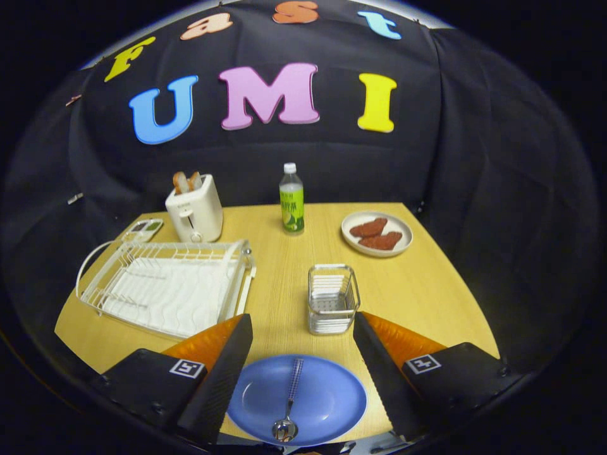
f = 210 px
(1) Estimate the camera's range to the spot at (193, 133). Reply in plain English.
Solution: The spot at (193, 133) sits about 61 cm away.
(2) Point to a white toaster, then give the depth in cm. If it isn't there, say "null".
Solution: (195, 210), 47 cm
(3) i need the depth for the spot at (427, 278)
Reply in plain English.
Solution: 39 cm from the camera.
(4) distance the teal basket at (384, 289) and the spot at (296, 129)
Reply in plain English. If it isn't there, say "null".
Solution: null
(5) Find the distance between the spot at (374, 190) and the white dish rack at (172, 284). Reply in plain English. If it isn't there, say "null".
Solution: Close to 81 cm.
